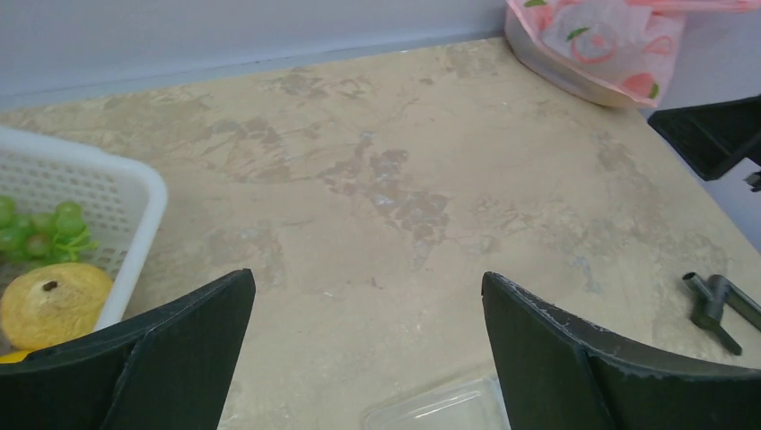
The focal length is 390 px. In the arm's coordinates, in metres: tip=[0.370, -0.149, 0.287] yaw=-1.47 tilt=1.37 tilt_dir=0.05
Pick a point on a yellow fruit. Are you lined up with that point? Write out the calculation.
Yellow fruit: at (54, 301)
Going straight down, the gripper lands at: (312, 377)
Gap right in the picture ≈ -0.193 m
Gap up in the picture ≈ 0.033 m
Picture right, in the arm's axes = (cos(yaw), sin(yaw)) = (cos(-1.47), sin(-1.47)) = (0.101, -0.995)
Picture up, in the arm's axes = (-sin(yaw), cos(yaw)) = (0.995, 0.101)
Move = gap right × picture right + gap up × picture up = -0.193 × (0.101, -0.995) + 0.033 × (0.995, 0.101) = (0.013, 0.195) m
Target = tip + move = (0.370, -0.149) + (0.013, 0.195) = (0.383, 0.046) m
Distance to move = √(0.013² + 0.195²) = 0.195 m
Lined up (within 0.02 m)? 0.195 ≥ 0.02, so no
